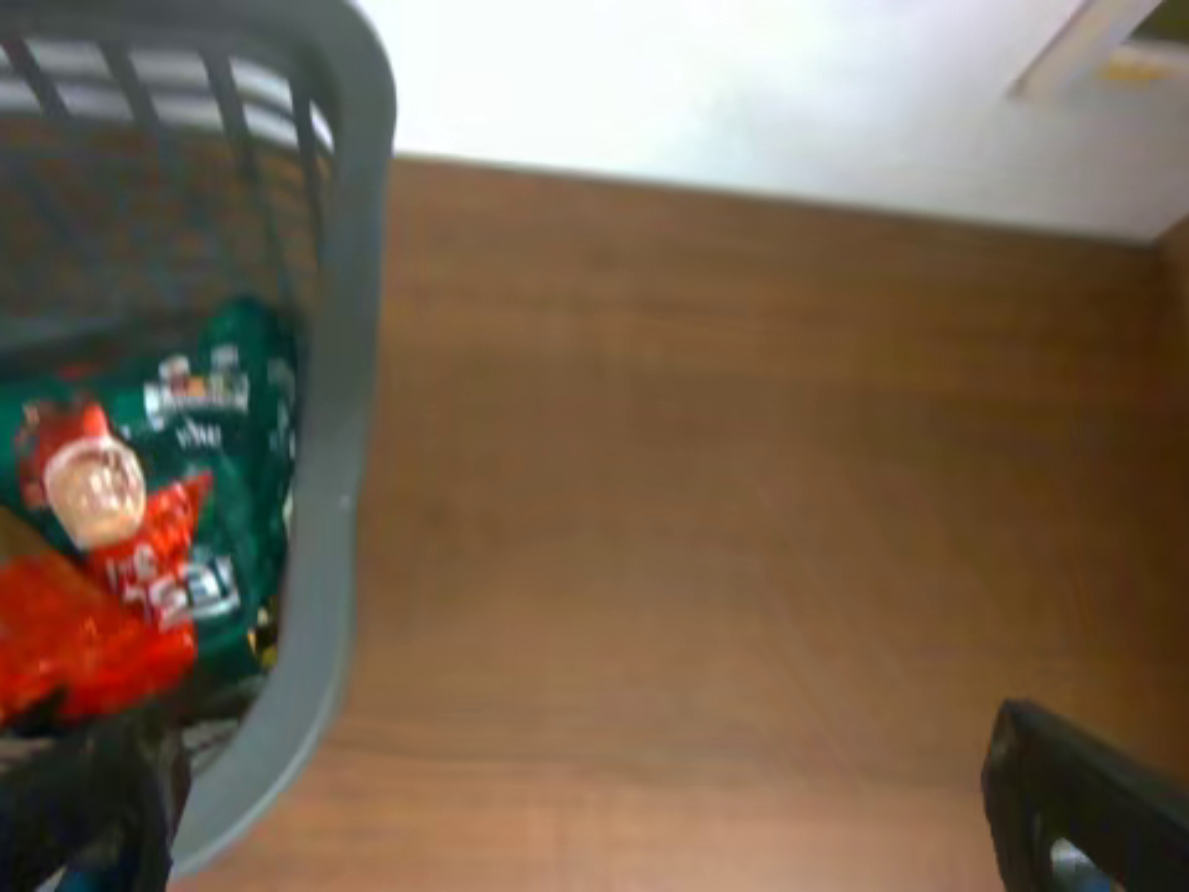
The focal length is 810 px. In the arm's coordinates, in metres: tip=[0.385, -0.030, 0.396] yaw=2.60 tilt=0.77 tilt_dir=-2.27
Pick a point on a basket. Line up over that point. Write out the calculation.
Basket: at (107, 159)
Where the gripper would land: (487, 720)
Error right in the picture: about -0.187 m
Error up in the picture: about 0.239 m
Picture right, in the arm's axes = (cos(yaw), sin(yaw)) = (cos(2.60), sin(2.60)) = (-0.857, 0.516)
Picture up, in the arm's axes = (-sin(yaw), cos(yaw)) = (-0.516, -0.857)
Move = error right * picture right + error up * picture up = -0.187 * (-0.857, 0.516) + 0.239 * (-0.516, -0.857) = (0.037, -0.301) m
Goal = tip + move = (0.385, -0.030) + (0.037, -0.301) = (0.422, -0.331) m
Distance to move = sqrt(0.037^2 + (-0.301)^2) = 0.303 m
Lined up before moving (within 0.02 m)? 0.303 >= 0.02, so no
